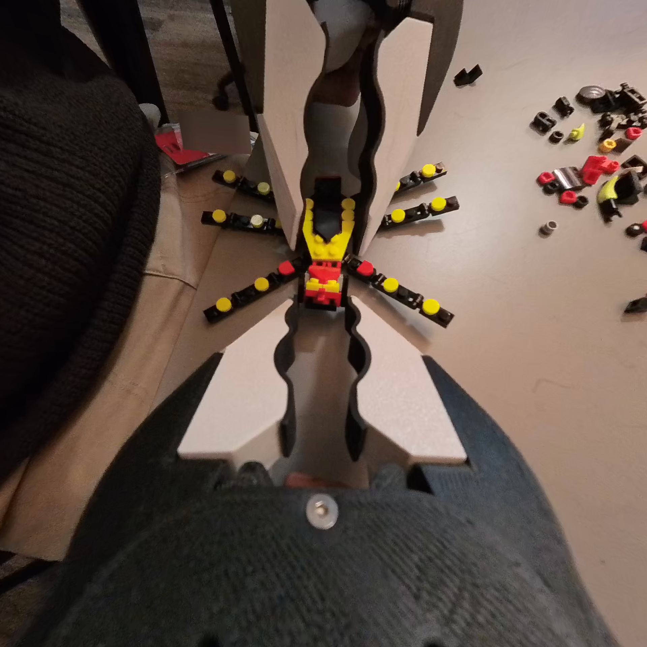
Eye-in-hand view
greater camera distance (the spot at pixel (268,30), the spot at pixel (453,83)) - The spot at pixel (453,83).
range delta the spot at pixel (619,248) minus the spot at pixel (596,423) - 1.1 inches.
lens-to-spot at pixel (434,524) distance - 1.9 inches.
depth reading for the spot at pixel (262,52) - 4.3 inches.
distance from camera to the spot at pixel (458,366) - 5.9 inches.
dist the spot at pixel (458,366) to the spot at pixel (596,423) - 2.8 inches.
